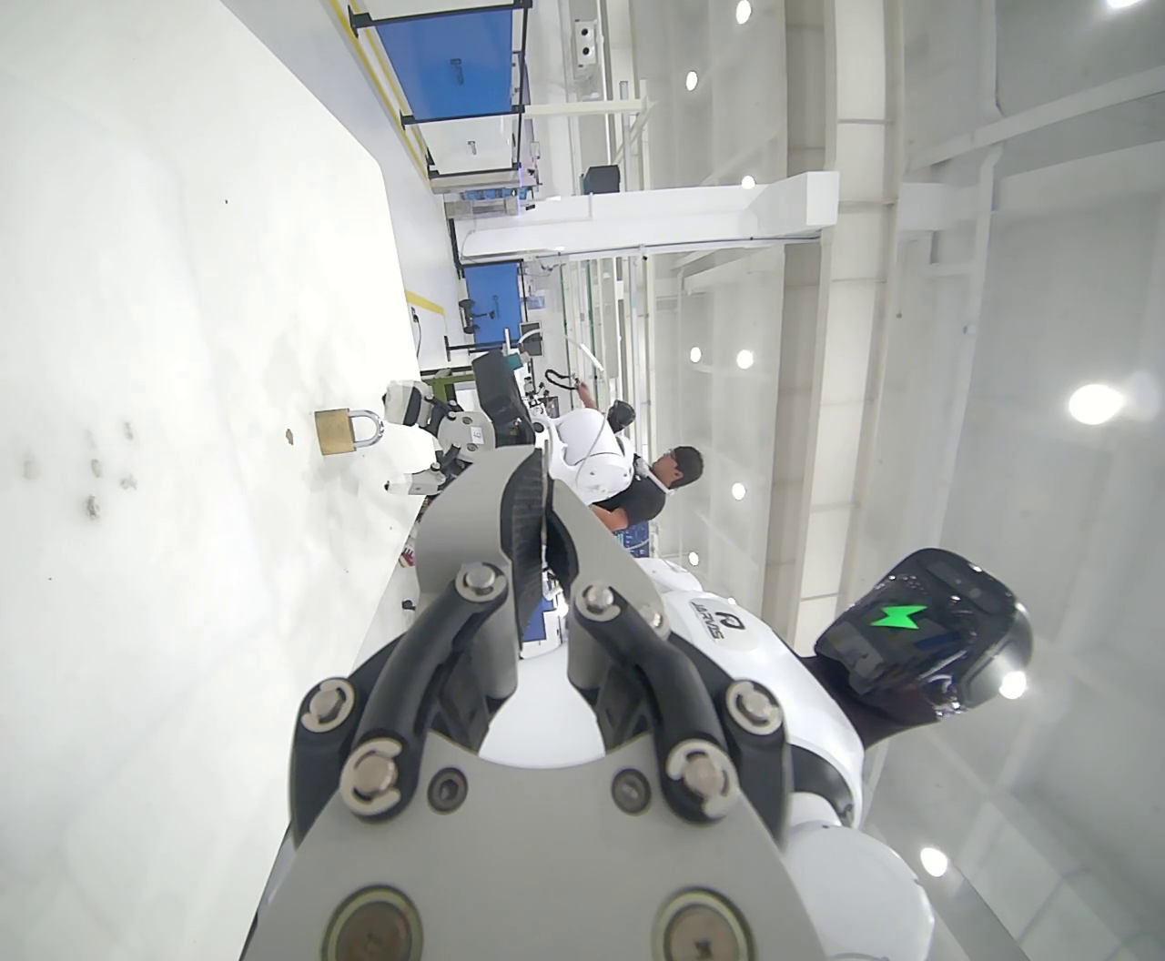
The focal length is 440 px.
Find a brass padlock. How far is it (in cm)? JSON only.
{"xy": [333, 425], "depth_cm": 43.4}
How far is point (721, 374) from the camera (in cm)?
494.8
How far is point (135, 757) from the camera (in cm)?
18.7
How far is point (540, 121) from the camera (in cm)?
509.9
